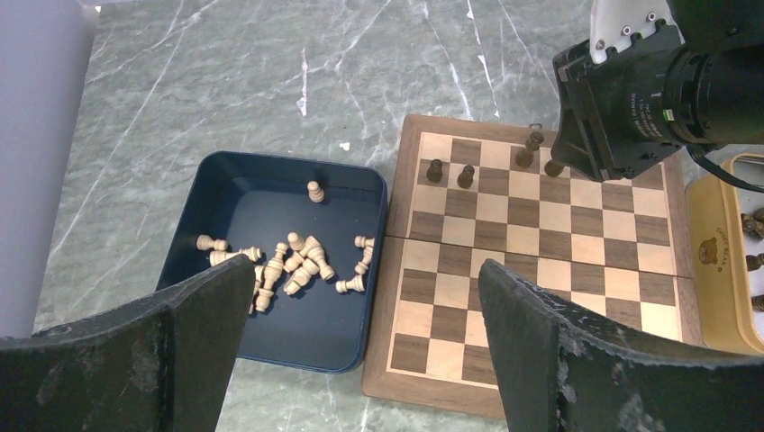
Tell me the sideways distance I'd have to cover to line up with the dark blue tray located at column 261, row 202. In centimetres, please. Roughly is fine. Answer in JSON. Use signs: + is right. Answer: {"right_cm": -12}
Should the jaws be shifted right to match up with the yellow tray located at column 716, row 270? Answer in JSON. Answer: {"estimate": true}
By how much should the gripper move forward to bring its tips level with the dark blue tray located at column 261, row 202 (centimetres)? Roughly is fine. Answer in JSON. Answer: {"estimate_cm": 20}
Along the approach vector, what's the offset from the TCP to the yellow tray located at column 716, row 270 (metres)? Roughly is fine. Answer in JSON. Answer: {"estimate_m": 0.11}
